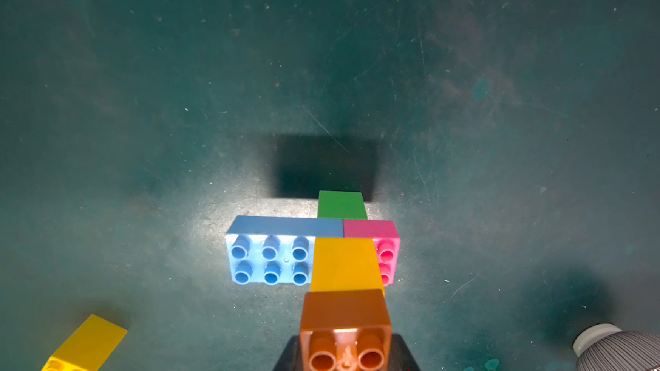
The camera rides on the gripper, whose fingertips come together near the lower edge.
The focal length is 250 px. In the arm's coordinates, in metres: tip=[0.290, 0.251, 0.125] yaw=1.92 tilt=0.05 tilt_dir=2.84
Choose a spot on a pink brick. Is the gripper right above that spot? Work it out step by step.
Pink brick: pixel (379, 231)
Going straight down, the gripper lands at: (339, 352)
Offset right in the image ≈ 0.024 m
Offset up in the image ≈ 0.017 m
Image right, in the arm's axes = (cos(yaw), sin(yaw)) = (cos(1.92), sin(1.92)) = (-0.342, 0.940)
Image up, in the arm's axes = (-sin(yaw), cos(yaw)) = (-0.940, -0.342)
Move = offset right × image right + offset up × image up = 0.024 × (-0.342, 0.940) + 0.017 × (-0.940, -0.342) = (-0.024, 0.017) m
Target = tip + move = (0.290, 0.251) + (-0.024, 0.017) = (0.266, 0.268) m
Distance to move = √((-0.024)² + 0.017²) = 0.029 m
Lined up (within 0.02 m)? 0.029 ≥ 0.02, so no
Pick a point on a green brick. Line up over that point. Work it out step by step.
Green brick: pixel (339, 205)
Going straight down, the gripper lands at: (339, 352)
Offset right in the image ≈ 0.002 m
Offset up in the image ≈ 0.018 m
Image right, in the arm's axes = (cos(yaw), sin(yaw)) = (cos(1.92), sin(1.92)) = (-0.342, 0.940)
Image up, in the arm's axes = (-sin(yaw), cos(yaw)) = (-0.940, -0.342)
Move = offset right × image right + offset up × image up = 0.002 × (-0.342, 0.940) + 0.018 × (-0.940, -0.342) = (-0.018, -0.004) m
Target = tip + move = (0.290, 0.251) + (-0.018, -0.004) = (0.272, 0.247) m
Distance to move = √((-0.018)² + (-0.004)²) = 0.018 m
Lined up to begin with (within 0.02 m)? 0.018 < 0.02, so yes
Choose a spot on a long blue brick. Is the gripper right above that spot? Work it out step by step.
Long blue brick: pixel (271, 245)
Going straight down, the gripper lands at: (339, 352)
Offset right in the image ≈ -0.034 m
Offset up in the image ≈ 0.014 m
Image right, in the arm's axes = (cos(yaw), sin(yaw)) = (cos(1.92), sin(1.92)) = (-0.342, 0.940)
Image up, in the arm's axes = (-sin(yaw), cos(yaw)) = (-0.940, -0.342)
Move = offset right × image right + offset up × image up = -0.034 × (-0.342, 0.940) + 0.014 × (-0.940, -0.342) = (-0.002, -0.037) m
Target = tip + move = (0.290, 0.251) + (-0.002, -0.037) = (0.288, 0.214) m
Distance to move = √((-0.002)² + (-0.037)²) = 0.037 m
Lined up (within 0.02 m)? 0.037 ≥ 0.02, so no
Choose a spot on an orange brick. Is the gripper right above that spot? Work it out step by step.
Orange brick: pixel (344, 320)
Going straight down, the gripper lands at: (339, 352)
Offset right in the image ≈ 0.002 m
Offset up in the image ≈ 0.016 m
Image right, in the arm's axes = (cos(yaw), sin(yaw)) = (cos(1.92), sin(1.92)) = (-0.342, 0.940)
Image up, in the arm's axes = (-sin(yaw), cos(yaw)) = (-0.940, -0.342)
Move = offset right × image right + offset up × image up = 0.002 × (-0.342, 0.940) + 0.016 × (-0.940, -0.342) = (-0.016, -0.004) m
Target = tip + move = (0.290, 0.251) + (-0.016, -0.004) = (0.274, 0.247) m
Distance to move = √((-0.016)² + (-0.004)²) = 0.016 m
Lined up (within 0.02 m)? 0.016 < 0.02, so yes
